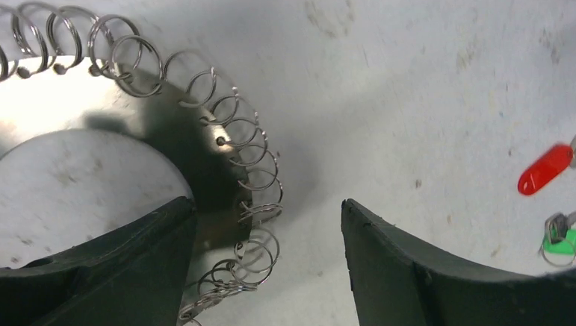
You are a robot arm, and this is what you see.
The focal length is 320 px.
| the point at (193, 215) distance to camera | 5.7 in |
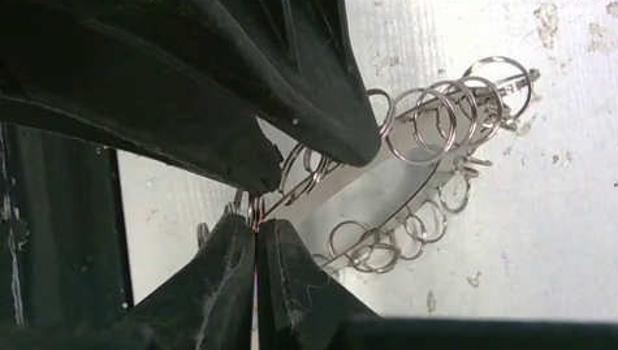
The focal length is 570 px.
| the point at (107, 65) distance to camera | 4.7 in |
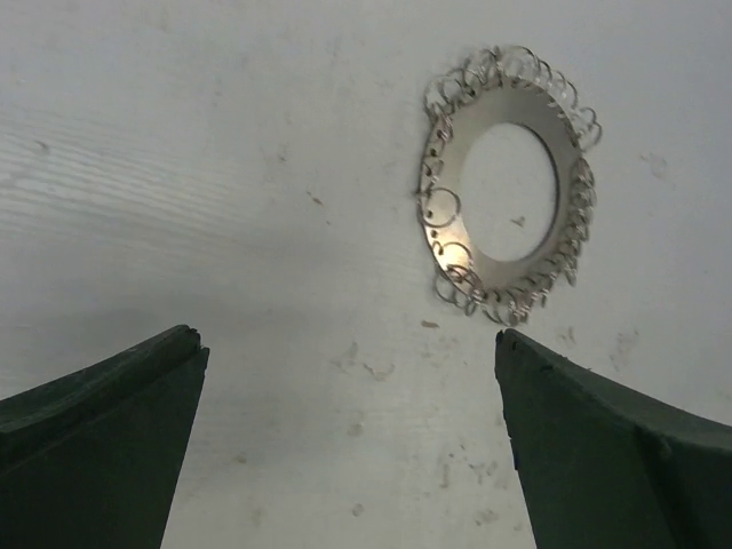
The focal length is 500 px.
| the point at (693, 444) distance to camera | 2.5 in |
